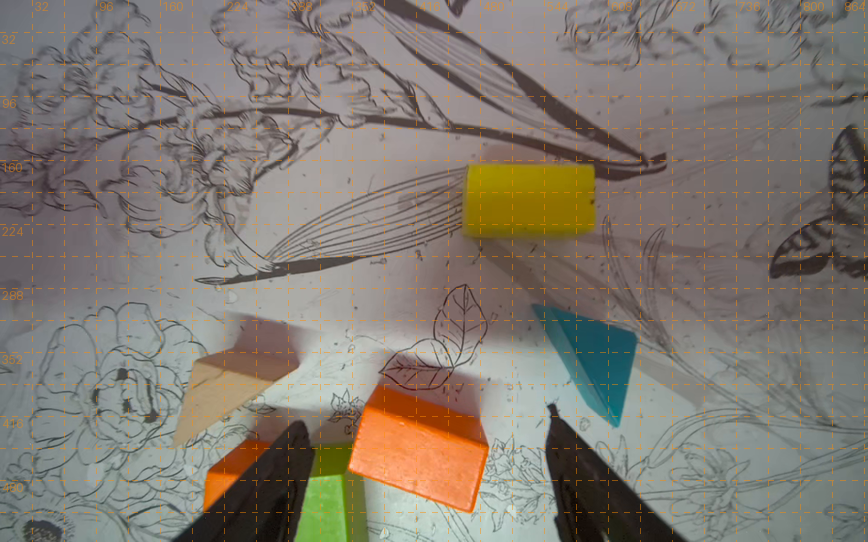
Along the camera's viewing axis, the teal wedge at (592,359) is 14.0 cm out.
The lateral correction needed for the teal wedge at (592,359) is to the right.
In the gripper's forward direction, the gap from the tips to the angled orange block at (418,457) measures 2.5 cm.
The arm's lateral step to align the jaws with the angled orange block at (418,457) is 0.4 cm to the left.
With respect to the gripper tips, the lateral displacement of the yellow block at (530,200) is 4.9 cm to the right.
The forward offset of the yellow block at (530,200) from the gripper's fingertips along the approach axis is 8.1 cm.
